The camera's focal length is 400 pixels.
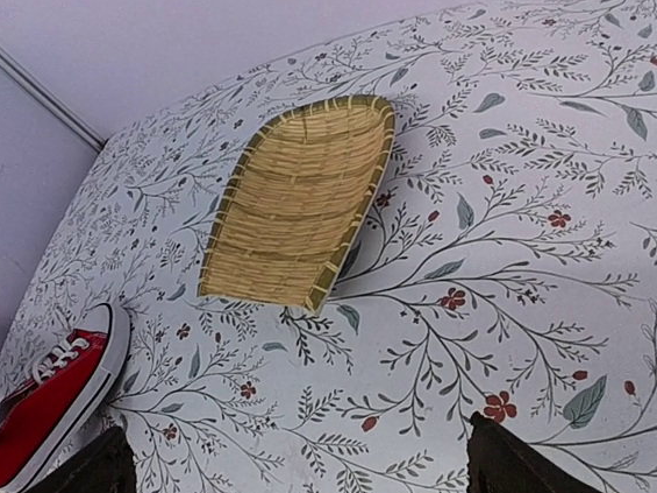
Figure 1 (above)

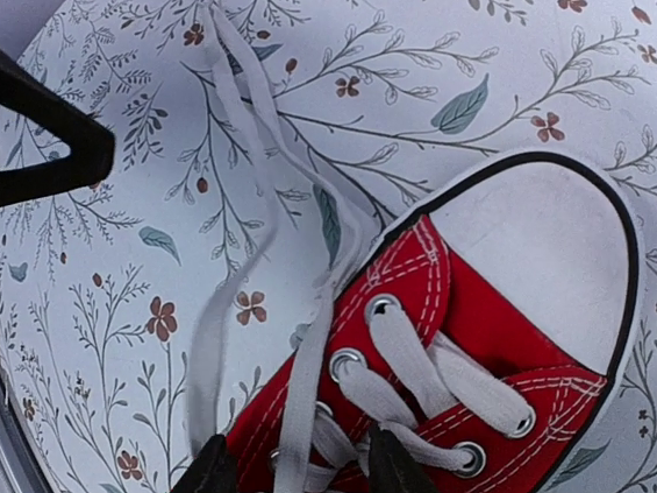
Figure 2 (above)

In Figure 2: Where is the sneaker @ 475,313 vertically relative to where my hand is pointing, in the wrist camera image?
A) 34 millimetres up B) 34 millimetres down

A

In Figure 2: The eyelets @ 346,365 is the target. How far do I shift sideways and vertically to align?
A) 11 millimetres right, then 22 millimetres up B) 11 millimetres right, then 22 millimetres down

A

